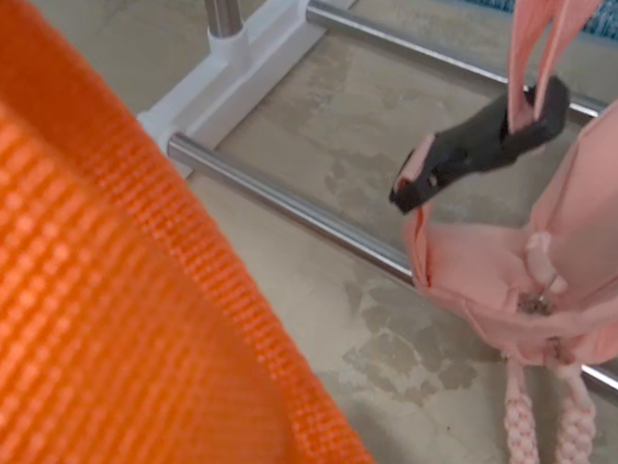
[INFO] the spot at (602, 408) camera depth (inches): 11
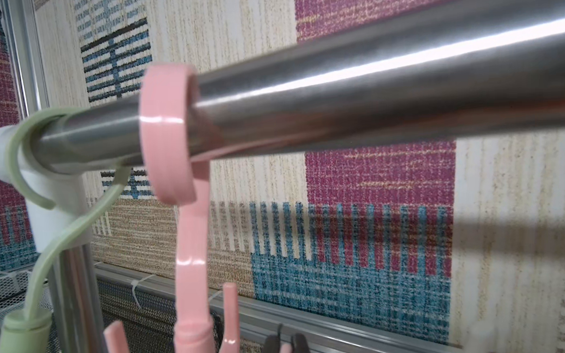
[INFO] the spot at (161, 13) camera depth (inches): 13
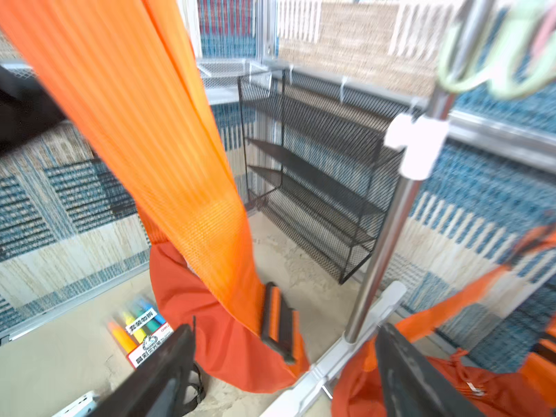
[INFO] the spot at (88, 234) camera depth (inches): 20
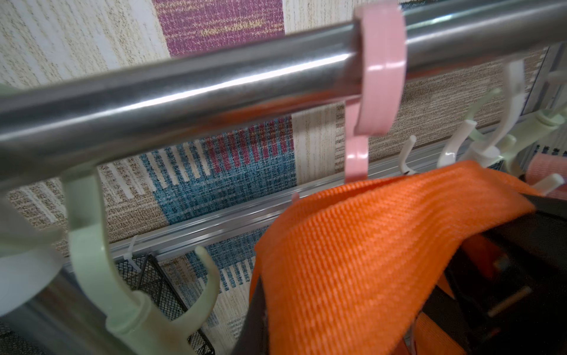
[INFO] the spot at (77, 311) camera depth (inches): 3
